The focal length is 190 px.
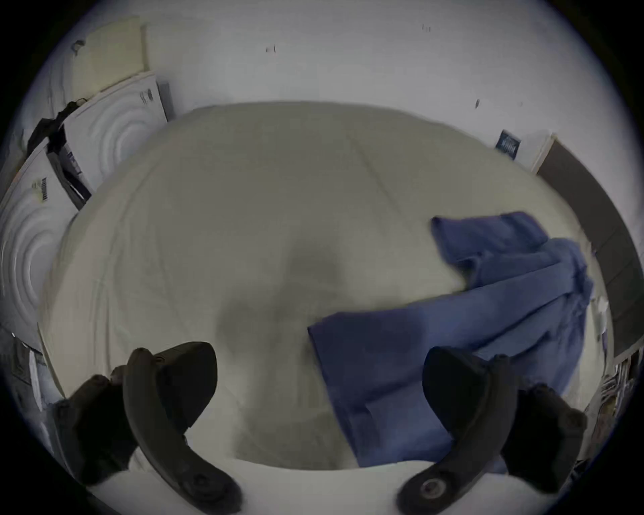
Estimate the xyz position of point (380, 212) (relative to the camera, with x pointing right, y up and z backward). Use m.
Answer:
(0.067, 0.053, -0.211)

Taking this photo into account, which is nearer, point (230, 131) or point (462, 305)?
point (462, 305)

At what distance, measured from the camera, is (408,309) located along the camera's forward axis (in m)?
0.135

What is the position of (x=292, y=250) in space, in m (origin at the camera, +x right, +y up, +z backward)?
(-0.028, 0.007, -0.176)

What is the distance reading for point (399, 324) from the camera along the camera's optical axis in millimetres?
129

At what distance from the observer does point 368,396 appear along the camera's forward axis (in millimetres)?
103

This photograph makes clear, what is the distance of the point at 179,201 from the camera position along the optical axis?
0.216m

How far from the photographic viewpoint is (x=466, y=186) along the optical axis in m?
0.275

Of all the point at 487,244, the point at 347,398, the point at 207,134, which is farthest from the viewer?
the point at 207,134

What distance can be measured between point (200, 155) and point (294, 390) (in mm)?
420

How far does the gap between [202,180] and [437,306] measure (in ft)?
1.125

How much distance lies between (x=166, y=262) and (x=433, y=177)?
0.408 meters

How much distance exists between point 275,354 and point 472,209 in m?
0.332

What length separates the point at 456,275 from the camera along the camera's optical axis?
0.550ft

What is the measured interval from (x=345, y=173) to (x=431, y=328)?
0.222m

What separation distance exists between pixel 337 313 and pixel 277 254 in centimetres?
7.7

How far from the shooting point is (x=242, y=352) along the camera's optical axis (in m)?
0.125

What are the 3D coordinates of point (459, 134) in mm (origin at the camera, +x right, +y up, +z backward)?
(577, 522, -551)

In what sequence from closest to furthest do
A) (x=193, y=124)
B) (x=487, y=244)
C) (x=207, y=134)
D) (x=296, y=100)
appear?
(x=487, y=244) < (x=207, y=134) < (x=193, y=124) < (x=296, y=100)

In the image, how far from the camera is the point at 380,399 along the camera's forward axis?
0.331 feet

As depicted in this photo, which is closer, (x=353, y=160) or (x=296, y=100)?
(x=353, y=160)

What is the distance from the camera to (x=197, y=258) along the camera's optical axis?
16.8 centimetres

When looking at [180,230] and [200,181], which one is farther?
[200,181]
